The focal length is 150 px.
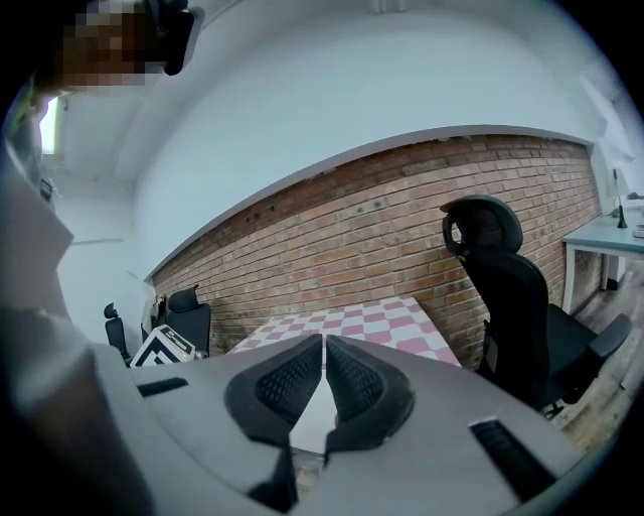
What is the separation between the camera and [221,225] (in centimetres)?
93.3

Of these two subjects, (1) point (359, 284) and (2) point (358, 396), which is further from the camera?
(1) point (359, 284)

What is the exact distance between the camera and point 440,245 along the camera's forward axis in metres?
0.600

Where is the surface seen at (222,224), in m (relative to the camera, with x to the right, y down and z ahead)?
(-0.699, -0.237, 0.930)

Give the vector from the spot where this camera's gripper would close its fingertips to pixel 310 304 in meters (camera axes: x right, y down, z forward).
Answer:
(-0.065, 0.201, 0.702)

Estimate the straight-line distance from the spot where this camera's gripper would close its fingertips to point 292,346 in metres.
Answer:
0.025

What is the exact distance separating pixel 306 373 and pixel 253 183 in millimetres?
815

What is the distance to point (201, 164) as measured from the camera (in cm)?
77.6

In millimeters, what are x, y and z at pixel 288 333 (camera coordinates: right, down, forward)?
(-157, 332, 628)

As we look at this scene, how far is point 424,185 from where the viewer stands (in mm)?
589

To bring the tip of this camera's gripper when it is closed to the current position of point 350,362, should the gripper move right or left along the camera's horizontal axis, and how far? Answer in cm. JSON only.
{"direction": "right", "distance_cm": 2.2}

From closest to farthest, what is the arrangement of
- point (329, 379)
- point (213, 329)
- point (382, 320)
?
point (329, 379), point (382, 320), point (213, 329)

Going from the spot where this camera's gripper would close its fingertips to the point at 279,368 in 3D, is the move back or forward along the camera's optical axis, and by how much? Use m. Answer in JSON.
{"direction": "back", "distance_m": 0.044}

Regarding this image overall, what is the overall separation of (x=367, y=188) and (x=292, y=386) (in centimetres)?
74.8

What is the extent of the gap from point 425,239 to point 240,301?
1156 millimetres

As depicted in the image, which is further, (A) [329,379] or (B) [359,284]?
(B) [359,284]

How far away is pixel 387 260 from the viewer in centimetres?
67.6

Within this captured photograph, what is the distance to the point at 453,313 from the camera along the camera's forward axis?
0.604 metres

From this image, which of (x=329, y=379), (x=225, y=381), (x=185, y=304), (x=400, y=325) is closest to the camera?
(x=225, y=381)

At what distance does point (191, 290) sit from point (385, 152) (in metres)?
1.396

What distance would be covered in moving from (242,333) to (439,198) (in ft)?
4.865

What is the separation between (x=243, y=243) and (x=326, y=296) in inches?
24.17

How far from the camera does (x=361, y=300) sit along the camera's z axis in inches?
28.73

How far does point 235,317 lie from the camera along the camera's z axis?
99.5cm

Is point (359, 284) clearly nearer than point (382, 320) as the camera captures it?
No

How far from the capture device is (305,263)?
79.0 centimetres

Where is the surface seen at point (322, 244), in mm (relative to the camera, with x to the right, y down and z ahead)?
(-6, -70, 753)
